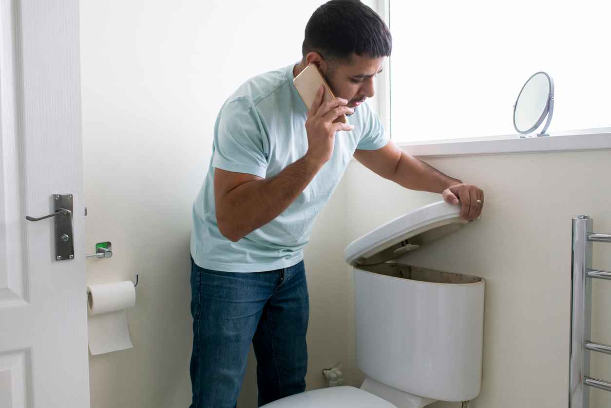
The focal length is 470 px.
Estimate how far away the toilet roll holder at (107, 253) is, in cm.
122.8
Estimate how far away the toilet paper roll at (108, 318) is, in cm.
123.0
